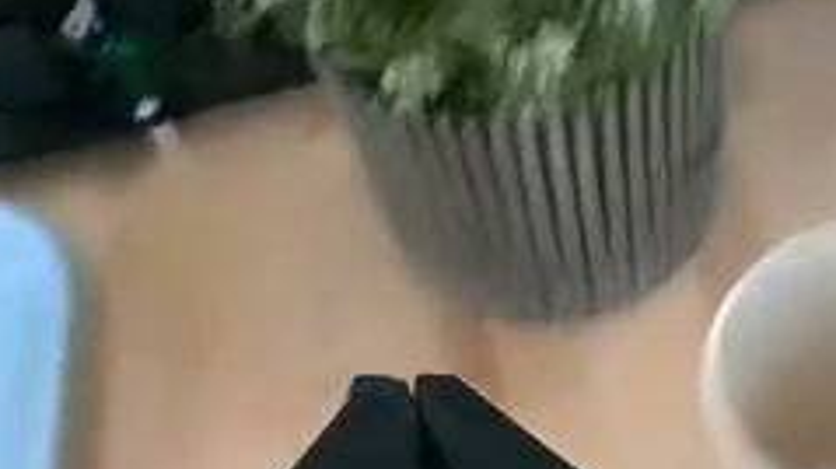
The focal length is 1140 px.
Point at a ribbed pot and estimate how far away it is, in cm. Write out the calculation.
Location: (547, 208)
Edges: (383, 207), (717, 167)
Size in the image = sqrt((717 - 383)^2 + (207 - 167)^2) = 336 px
True size: about 11.0 cm
Distance from the camera = focal length * true size / size in the image = 1140 * 11.0 / 336 = 37.3 cm
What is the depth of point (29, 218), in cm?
48.1
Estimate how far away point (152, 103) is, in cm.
50.8
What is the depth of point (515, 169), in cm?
32.7
